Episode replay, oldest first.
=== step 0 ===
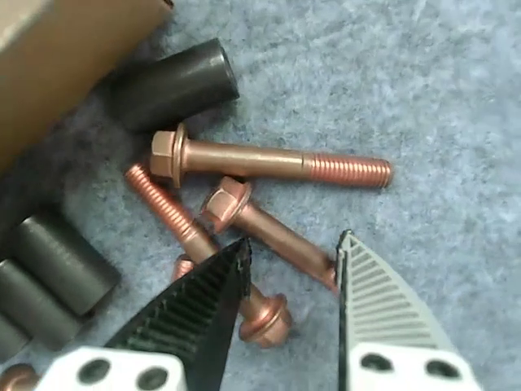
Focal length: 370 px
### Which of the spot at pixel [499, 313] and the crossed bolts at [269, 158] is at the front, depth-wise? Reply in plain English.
In this photo, of the spot at pixel [499, 313] and the crossed bolts at [269, 158], the one closer to the camera is the crossed bolts at [269, 158].

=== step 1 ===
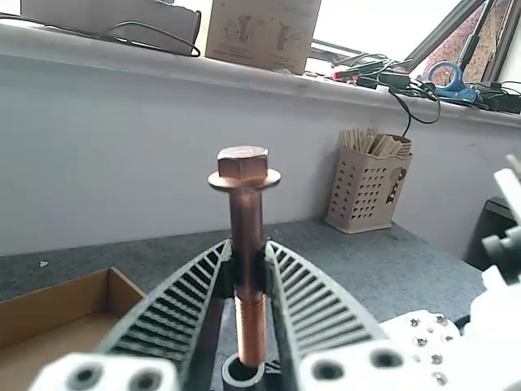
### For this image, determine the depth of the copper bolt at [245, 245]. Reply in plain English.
Relative to the camera, the copper bolt at [245, 245] sits at a depth of 12.0 cm.

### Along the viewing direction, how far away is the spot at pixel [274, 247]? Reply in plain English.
The range from the camera to the spot at pixel [274, 247] is 12.6 cm.

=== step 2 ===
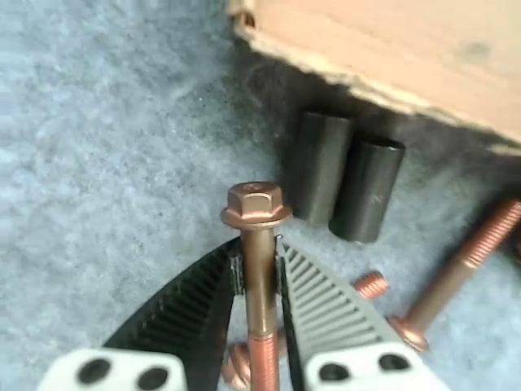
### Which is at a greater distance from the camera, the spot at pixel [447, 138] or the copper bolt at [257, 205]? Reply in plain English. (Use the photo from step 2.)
Of the spot at pixel [447, 138] and the copper bolt at [257, 205], the camera is farther from the spot at pixel [447, 138].

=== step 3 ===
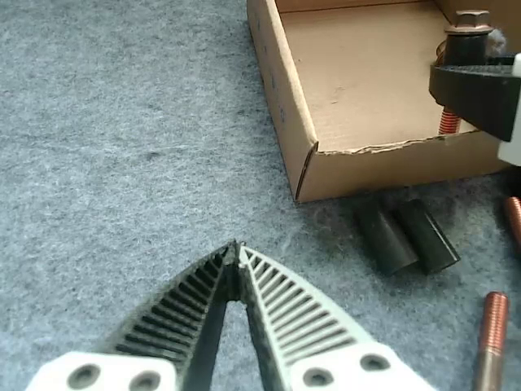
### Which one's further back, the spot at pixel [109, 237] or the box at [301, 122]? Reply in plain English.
Of the spot at pixel [109, 237] and the box at [301, 122], the one with the larger depth is the spot at pixel [109, 237].

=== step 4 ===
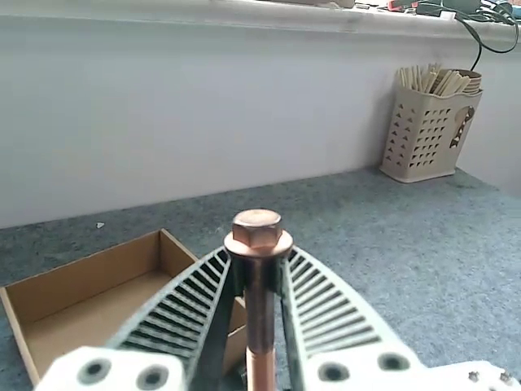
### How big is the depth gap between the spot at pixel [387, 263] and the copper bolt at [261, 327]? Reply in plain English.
The distance from the camera to the spot at pixel [387, 263] minus the distance to the copper bolt at [261, 327] comes out to 32.9 cm.

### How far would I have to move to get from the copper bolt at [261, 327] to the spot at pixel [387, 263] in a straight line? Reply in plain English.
The straight-line distance between the copper bolt at [261, 327] and the spot at pixel [387, 263] is 36.6 cm.

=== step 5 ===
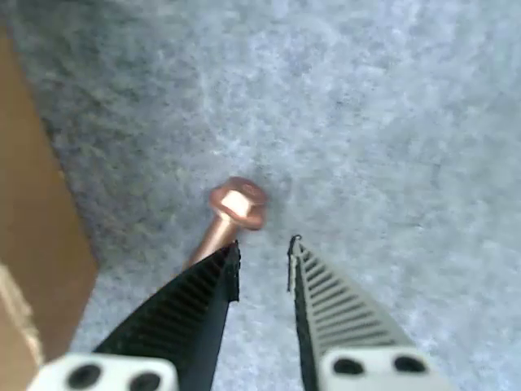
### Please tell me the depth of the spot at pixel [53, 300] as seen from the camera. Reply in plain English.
The camera is separated from the spot at pixel [53, 300] by 9.8 cm.

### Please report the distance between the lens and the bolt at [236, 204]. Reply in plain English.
The bolt at [236, 204] is at a depth of 12.3 cm.

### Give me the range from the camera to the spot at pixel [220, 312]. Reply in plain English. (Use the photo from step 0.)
The distance between the camera and the spot at pixel [220, 312] comes out to 10.0 cm.

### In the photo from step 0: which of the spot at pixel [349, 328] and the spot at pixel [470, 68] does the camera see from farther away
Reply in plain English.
Of the spot at pixel [349, 328] and the spot at pixel [470, 68], the one sitting further away is the spot at pixel [470, 68].

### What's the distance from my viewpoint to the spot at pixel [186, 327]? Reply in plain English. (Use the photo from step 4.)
From the lens, the spot at pixel [186, 327] is about 9.1 cm away.

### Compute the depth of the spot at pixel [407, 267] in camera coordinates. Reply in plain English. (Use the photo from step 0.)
The spot at pixel [407, 267] appears at a camera distance of 13.0 cm.

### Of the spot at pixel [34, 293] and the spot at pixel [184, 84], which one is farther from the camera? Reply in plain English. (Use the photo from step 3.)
Of the spot at pixel [184, 84] and the spot at pixel [34, 293], the one sitting further away is the spot at pixel [184, 84].

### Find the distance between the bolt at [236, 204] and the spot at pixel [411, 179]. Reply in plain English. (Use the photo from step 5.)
A string stretched from the bolt at [236, 204] to the spot at pixel [411, 179] would measure 6.5 cm.

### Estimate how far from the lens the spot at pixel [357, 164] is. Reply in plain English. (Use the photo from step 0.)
In camera coordinates, the spot at pixel [357, 164] has a depth of 11.6 cm.

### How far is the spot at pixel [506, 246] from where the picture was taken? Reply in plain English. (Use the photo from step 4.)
The z-distance from the camera to the spot at pixel [506, 246] is 51.3 cm.

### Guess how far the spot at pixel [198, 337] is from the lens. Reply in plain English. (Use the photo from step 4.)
The spot at pixel [198, 337] is at a depth of 8.8 cm.

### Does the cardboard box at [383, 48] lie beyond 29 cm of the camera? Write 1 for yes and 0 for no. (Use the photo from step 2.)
0

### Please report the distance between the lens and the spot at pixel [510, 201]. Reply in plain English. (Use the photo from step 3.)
From the look of it, the spot at pixel [510, 201] is 19.5 cm from the camera.

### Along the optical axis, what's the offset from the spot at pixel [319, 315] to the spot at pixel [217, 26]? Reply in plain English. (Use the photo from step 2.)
Depth-wise, the spot at pixel [217, 26] exceeds the spot at pixel [319, 315] by 2.1 cm.

